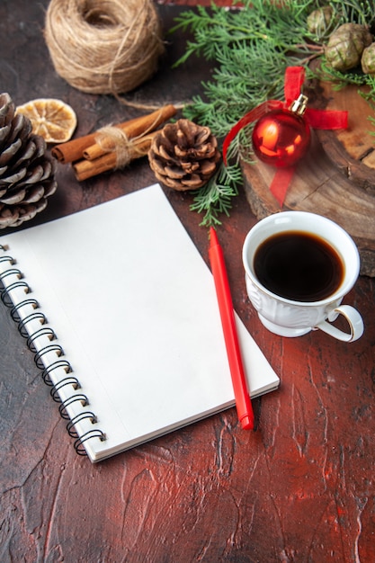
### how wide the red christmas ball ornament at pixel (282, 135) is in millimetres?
The real-world width of the red christmas ball ornament at pixel (282, 135) is close to 39 mm.

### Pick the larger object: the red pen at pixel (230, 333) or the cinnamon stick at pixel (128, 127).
Regardless of how they appear in the image, the bigger of the red pen at pixel (230, 333) and the cinnamon stick at pixel (128, 127) is the red pen.

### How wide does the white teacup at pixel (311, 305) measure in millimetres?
The real width of the white teacup at pixel (311, 305) is roughly 75 mm.

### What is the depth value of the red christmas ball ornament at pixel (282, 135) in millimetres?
Judging by eye, the red christmas ball ornament at pixel (282, 135) is 611 mm from the camera.

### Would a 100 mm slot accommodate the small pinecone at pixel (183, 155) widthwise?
yes

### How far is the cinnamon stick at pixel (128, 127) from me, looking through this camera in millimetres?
The cinnamon stick at pixel (128, 127) lies at roughly 671 mm from the camera.

